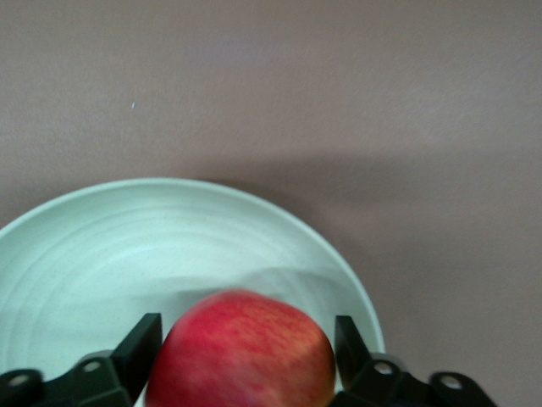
The depth of pixel (213, 27) is 0.165 m.
The distance between the lens and the fruit at (246, 352) is 0.113 m.
A string stretched from the plate at (127, 246) to the fruit at (246, 352) would measure 0.094 m.
The plate at (127, 246) appears at a camera distance of 0.173 m.
The picture puts pixel (291, 221) at a depth of 0.163 m.
